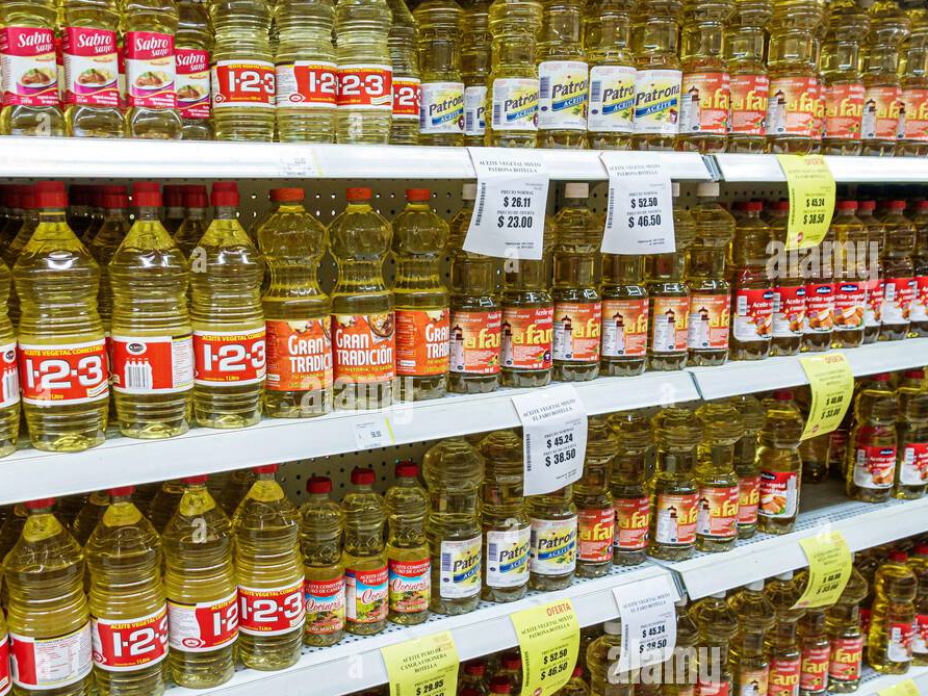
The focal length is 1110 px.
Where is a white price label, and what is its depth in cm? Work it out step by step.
Pixel: (551, 437)
Opposite edges: (549, 492), (555, 384)
Size in pixels = sqrt((555 - 549)^2 + (492 - 384)^2) = 108 px
Physical size: about 14.3 cm
Distance from the camera = focal length * physical size / size in pixels = 1110 * 14.3 / 108 = 147.0 cm
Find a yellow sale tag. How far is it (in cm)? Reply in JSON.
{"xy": [420, 685], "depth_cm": 142.5}
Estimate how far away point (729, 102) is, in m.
1.62
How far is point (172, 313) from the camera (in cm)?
127.9
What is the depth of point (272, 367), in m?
1.35
